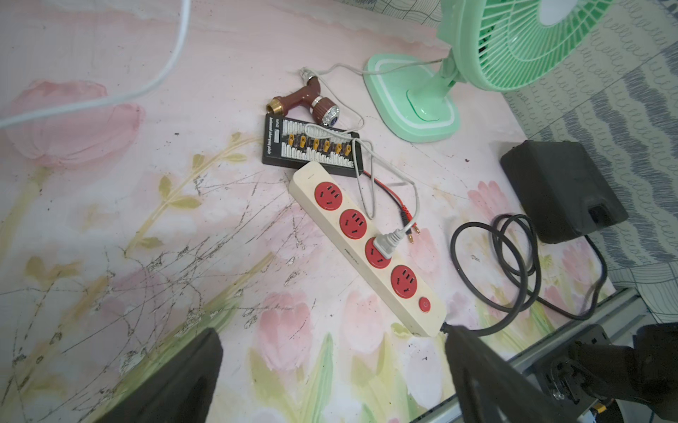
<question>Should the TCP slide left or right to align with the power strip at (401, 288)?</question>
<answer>right</answer>
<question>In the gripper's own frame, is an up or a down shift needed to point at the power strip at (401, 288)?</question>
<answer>down</answer>
